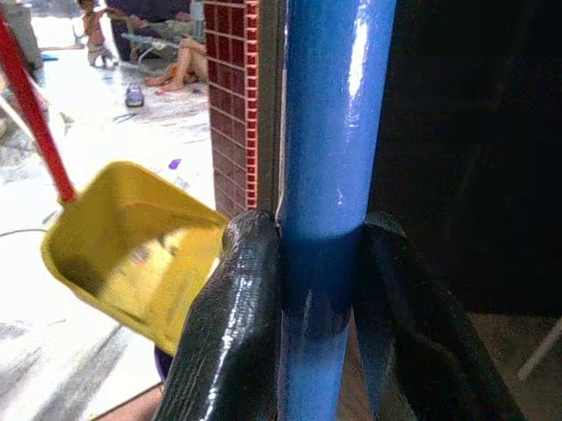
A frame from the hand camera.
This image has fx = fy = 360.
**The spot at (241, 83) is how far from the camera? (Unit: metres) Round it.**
0.66 metres

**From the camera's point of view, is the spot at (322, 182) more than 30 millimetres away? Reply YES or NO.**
YES

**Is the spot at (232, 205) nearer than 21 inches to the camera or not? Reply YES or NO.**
NO

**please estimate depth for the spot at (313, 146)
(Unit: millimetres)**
73 millimetres

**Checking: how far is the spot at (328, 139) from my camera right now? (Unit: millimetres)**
72 millimetres

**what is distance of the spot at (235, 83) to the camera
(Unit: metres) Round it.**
0.68 metres

